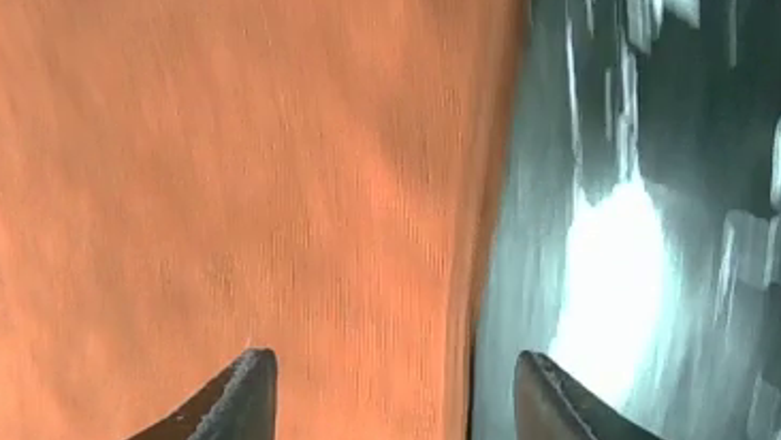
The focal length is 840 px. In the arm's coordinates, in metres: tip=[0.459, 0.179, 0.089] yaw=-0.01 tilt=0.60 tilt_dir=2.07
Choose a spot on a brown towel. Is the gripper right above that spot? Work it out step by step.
Brown towel: pixel (118, 39)
Where the gripper would land: (493, 232)
Offset right in the picture ≈ -0.106 m
Offset up in the picture ≈ 0.048 m
Picture right, in the arm's axes = (cos(yaw), sin(yaw)) = (cos(-0.01), sin(-0.01)) = (1.000, -0.010)
Picture up, in the arm's axes = (-sin(yaw), cos(yaw)) = (0.010, 1.000)
Move = offset right · picture right + offset up · picture up = -0.106 · (1.000, -0.010) + 0.048 · (0.010, 1.000) = (-0.106, 0.049) m
Goal = tip + move = (0.459, 0.179) + (-0.106, 0.049) = (0.353, 0.228) m
Distance to move = √((-0.106)² + 0.049²) = 0.117 m
Lined up (within 0.02 m)? 0.117 ≥ 0.02, so no
